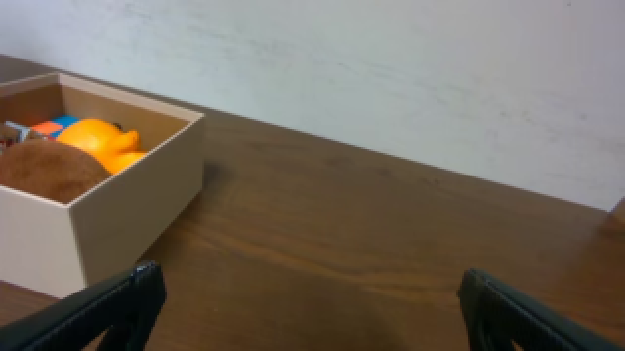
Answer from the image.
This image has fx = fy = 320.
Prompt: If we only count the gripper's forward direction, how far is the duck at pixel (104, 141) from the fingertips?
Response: roughly 0.226m

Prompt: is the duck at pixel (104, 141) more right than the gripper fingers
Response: nope

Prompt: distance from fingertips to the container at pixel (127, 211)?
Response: roughly 0.220m

